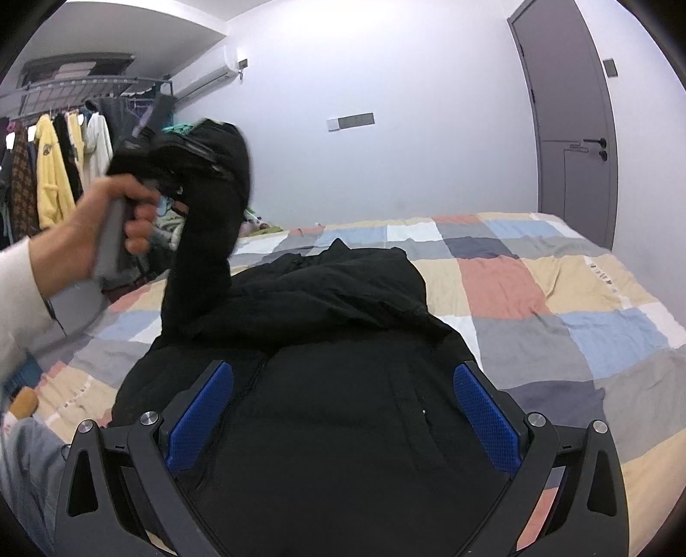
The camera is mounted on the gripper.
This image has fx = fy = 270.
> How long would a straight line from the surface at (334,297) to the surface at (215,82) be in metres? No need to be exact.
2.35 metres
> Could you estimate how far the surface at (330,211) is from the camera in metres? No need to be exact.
2.01 metres
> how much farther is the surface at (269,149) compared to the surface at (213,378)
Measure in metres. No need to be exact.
1.77 metres
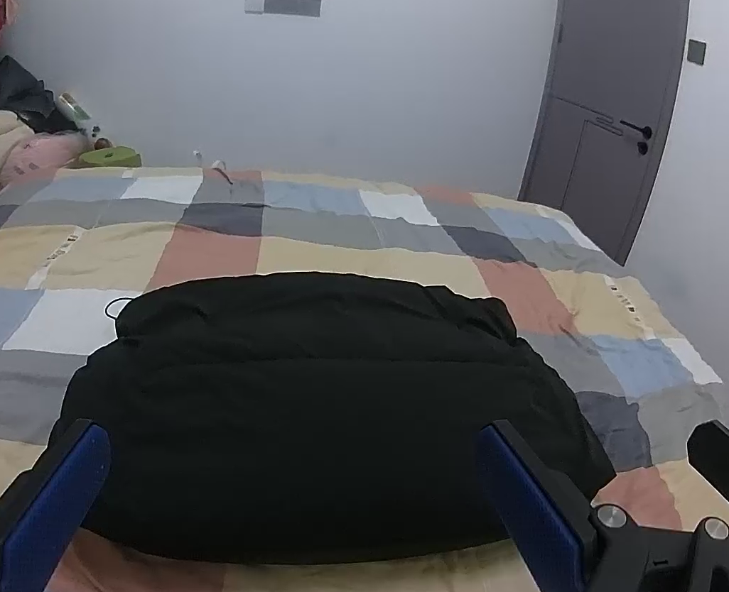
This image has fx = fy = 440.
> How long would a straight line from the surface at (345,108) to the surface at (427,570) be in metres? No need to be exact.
1.99 metres
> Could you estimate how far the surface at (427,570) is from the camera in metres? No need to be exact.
0.37 metres
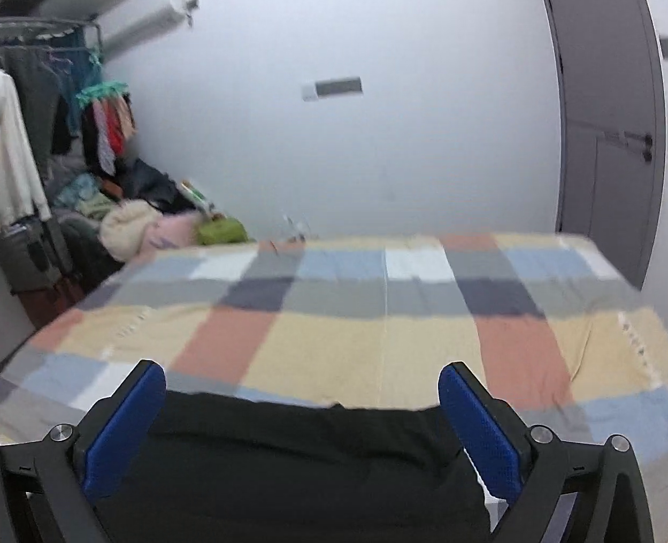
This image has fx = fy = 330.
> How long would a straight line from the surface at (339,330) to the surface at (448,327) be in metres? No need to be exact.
0.23 metres
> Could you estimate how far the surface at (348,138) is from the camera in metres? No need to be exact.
1.77 metres
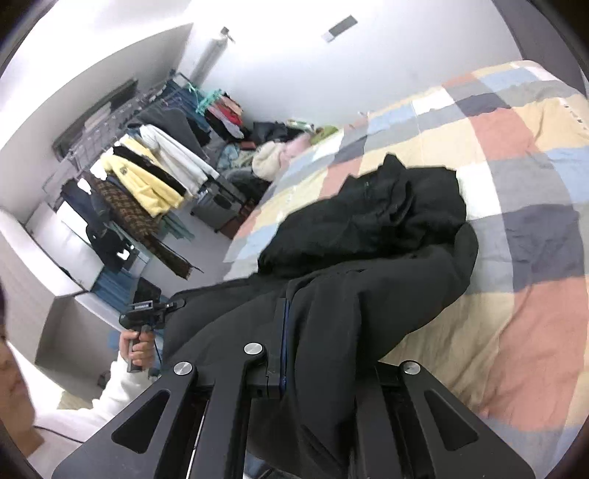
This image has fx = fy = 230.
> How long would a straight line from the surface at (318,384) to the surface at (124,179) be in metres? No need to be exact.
1.63 metres
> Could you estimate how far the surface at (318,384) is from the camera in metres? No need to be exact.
0.08 metres
